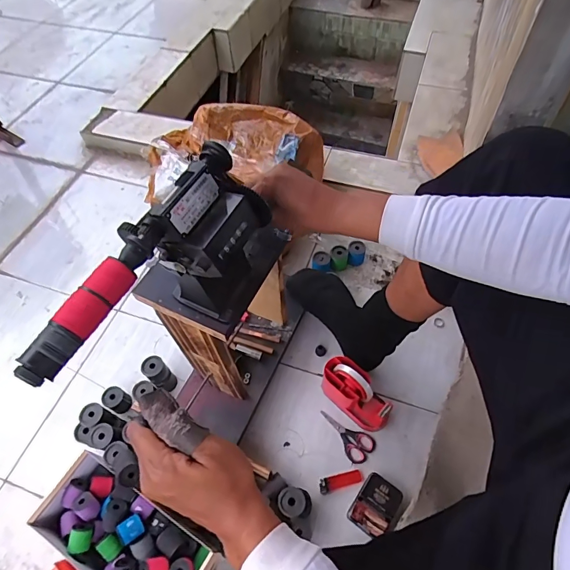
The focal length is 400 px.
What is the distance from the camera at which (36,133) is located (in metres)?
1.393

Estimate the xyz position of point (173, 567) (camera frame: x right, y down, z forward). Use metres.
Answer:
(-0.176, 0.449, 0.634)

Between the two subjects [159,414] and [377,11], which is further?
[377,11]

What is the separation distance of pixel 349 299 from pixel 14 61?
70.95 inches

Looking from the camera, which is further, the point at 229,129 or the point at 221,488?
the point at 229,129

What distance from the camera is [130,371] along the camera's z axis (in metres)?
0.890

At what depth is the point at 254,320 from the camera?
86.9 cm

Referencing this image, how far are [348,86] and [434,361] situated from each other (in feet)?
6.317

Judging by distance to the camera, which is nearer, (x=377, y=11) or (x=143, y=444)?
(x=143, y=444)

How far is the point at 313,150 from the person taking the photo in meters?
1.004

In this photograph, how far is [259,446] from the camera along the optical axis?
794 millimetres

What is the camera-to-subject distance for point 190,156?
1.098 meters

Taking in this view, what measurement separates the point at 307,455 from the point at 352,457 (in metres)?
0.086

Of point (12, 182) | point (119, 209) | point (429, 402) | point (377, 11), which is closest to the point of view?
point (429, 402)

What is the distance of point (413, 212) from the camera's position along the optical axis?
0.453 meters

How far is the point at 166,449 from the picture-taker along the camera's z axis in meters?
0.348

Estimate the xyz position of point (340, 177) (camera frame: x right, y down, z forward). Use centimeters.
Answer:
(15.6, -30.0, 110.7)

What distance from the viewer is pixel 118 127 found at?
4.229ft

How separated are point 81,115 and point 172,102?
13.06 inches

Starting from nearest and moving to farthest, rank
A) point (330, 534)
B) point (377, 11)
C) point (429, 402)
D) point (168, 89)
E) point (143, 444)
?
point (143, 444) < point (330, 534) < point (429, 402) < point (168, 89) < point (377, 11)

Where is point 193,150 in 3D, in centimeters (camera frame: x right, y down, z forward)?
(-24.9, -36.4, 107.9)

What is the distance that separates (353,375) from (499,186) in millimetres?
406

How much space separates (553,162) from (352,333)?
462 millimetres
